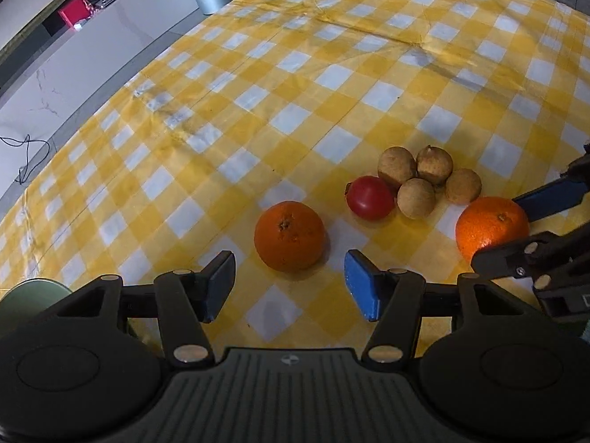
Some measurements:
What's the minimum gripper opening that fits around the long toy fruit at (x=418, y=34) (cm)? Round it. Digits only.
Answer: Not in the image
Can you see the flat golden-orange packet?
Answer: No
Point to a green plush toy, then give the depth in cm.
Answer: No green plush toy in this image
